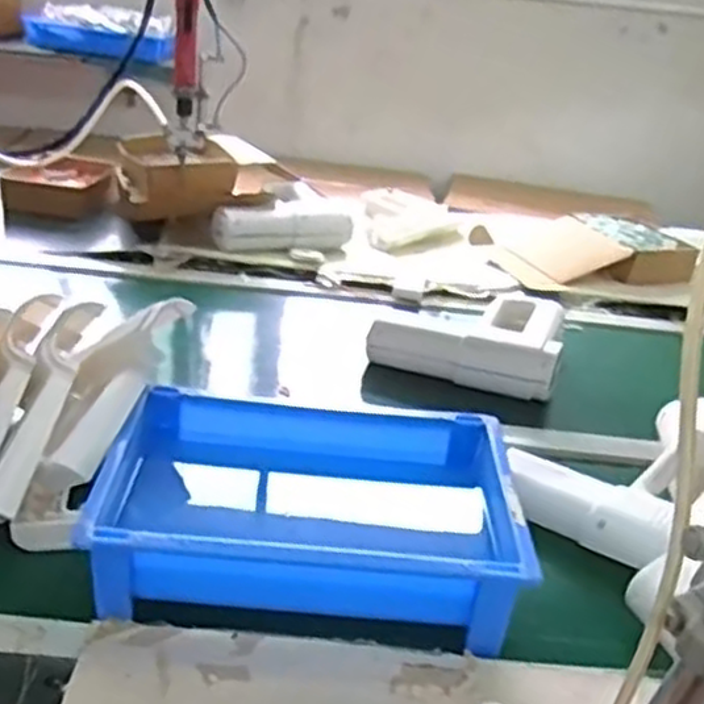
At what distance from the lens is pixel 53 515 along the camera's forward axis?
678 millimetres

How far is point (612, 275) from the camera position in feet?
4.601

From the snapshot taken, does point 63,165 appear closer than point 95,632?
No

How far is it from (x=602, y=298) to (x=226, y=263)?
557mm

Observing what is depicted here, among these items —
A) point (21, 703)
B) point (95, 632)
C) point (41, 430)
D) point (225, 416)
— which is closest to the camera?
point (21, 703)

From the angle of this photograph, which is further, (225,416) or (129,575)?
(225,416)

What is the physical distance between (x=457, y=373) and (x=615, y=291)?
463mm

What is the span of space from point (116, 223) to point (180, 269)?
0.322m

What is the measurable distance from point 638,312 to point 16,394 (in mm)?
902

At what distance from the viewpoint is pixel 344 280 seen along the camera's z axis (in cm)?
126.1

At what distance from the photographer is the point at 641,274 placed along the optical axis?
4.579ft

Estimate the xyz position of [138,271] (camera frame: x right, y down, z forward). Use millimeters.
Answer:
(-302, -112, 1250)

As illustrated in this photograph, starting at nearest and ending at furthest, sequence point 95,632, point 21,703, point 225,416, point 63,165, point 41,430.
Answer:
point 21,703, point 95,632, point 41,430, point 225,416, point 63,165

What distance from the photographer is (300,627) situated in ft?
2.023

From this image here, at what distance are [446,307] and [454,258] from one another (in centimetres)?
23.1

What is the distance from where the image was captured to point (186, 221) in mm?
1427

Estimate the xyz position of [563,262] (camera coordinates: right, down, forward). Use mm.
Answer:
(327, -135, 1399)

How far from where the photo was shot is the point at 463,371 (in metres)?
1.012

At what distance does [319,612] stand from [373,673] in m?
0.063

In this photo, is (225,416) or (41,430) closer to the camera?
(41,430)

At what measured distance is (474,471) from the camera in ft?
2.520

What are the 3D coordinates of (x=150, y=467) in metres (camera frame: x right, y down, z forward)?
(-0.183, 0.105, 0.785)

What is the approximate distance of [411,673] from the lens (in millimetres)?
580
